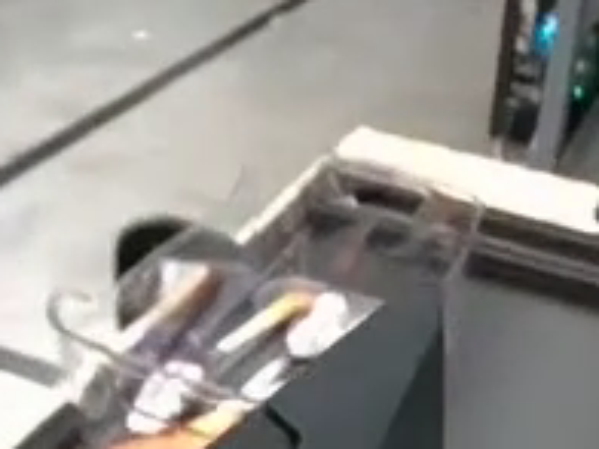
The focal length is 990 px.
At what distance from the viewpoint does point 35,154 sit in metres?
2.756

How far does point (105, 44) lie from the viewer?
346.8 centimetres

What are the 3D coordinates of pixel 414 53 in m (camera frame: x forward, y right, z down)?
(3.482, 0.413, -0.609)

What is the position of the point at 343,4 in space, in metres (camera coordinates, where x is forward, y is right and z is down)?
(3.924, 0.185, -0.877)

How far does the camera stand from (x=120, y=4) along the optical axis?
381.8 centimetres

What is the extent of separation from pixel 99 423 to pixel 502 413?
0.796 feet

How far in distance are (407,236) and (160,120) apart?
225.3 centimetres

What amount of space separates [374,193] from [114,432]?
0.335m

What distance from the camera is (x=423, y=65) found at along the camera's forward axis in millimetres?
3403

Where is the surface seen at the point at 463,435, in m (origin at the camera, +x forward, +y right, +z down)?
(0.611, 0.102, 0.130)

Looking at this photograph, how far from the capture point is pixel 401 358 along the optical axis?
85 millimetres

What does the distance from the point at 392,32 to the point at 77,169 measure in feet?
4.760

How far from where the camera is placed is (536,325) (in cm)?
70.6

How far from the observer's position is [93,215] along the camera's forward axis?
2484mm

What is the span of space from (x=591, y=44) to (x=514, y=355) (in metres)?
2.119

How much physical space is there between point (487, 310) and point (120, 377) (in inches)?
10.27

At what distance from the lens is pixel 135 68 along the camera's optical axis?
10.795 ft

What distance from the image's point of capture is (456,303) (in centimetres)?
72.9
